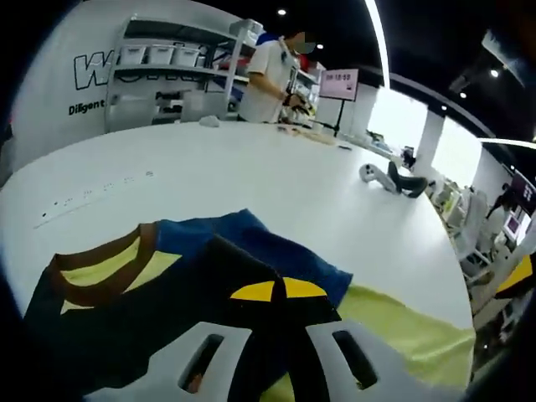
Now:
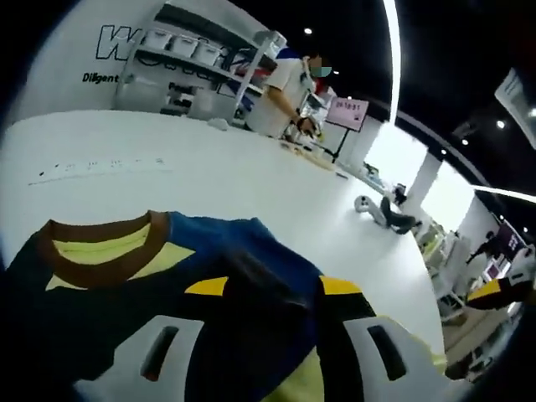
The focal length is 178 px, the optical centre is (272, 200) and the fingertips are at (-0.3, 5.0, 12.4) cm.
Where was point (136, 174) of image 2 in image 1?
[129, 191]
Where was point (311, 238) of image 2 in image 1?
[320, 216]
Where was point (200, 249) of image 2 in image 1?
[187, 253]
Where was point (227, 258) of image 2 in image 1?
[212, 257]
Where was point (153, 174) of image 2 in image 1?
[146, 187]
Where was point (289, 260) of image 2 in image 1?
[283, 247]
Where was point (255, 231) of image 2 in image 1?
[244, 223]
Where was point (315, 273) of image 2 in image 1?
[312, 257]
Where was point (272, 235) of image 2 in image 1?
[262, 225]
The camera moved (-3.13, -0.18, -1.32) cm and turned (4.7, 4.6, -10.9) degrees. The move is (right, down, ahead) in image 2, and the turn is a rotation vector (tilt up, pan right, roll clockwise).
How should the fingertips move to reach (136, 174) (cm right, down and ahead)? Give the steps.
Match in image 1: (129, 191)
Lens distortion: too large to triangulate
Depth by eye ≈ 19.6 cm
Right of the camera ≈ -19.2 cm
Down from the camera ≈ -3.7 cm
Offset = (right, down, depth) - fingertips = (-19.2, -3.7, 19.6) - (-0.3, 5.0, 12.4) = (-18.9, -8.7, 7.2) cm
Between the fingers? no
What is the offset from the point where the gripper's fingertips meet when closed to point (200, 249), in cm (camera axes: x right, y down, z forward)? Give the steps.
Match in image 1: (187, 253)
Lens distortion: too large to triangulate
Depth by eye ≈ 14.3 cm
Right of the camera ≈ -6.3 cm
Down from the camera ≈ 4.3 cm
Offset = (right, down, depth) - fingertips = (-6.3, 4.3, 14.3) - (-0.3, 5.0, 12.4) = (-6.0, -0.7, 1.9) cm
Between the fingers? no
